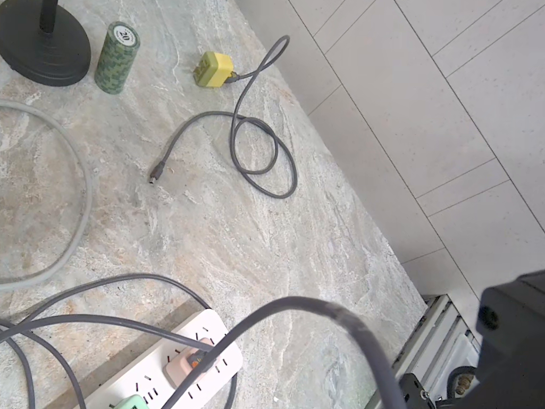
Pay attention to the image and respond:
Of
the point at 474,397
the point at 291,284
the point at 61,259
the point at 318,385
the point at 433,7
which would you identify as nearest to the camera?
the point at 474,397

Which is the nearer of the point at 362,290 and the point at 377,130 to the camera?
the point at 362,290

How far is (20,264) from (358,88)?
62.2 centimetres

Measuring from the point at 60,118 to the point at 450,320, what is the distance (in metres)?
0.712

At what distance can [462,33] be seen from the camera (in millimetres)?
641

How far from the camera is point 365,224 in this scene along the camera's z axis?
2.252 feet

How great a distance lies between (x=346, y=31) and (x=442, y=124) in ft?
0.699

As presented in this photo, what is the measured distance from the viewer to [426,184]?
723 mm

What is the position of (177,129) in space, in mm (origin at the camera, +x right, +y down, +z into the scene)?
(-133, -96, 494)

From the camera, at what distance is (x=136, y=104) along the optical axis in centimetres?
46.6

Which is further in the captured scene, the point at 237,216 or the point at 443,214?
the point at 443,214

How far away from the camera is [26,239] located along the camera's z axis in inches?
11.89

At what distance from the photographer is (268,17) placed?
2.518 ft

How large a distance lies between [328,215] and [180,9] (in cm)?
39.5

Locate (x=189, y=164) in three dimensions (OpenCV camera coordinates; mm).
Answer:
(-113, -50, 482)

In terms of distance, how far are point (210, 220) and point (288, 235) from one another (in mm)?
133

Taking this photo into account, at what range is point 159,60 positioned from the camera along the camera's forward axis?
1.732 feet

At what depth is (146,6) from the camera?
560mm

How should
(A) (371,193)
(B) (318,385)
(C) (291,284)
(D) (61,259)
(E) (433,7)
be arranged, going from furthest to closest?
(A) (371,193)
(E) (433,7)
(C) (291,284)
(B) (318,385)
(D) (61,259)

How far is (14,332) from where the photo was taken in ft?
0.804

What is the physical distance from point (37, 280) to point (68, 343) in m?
0.064

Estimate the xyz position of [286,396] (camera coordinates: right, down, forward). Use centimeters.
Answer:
(1.7, 22.0, 43.0)

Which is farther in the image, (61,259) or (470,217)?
(470,217)
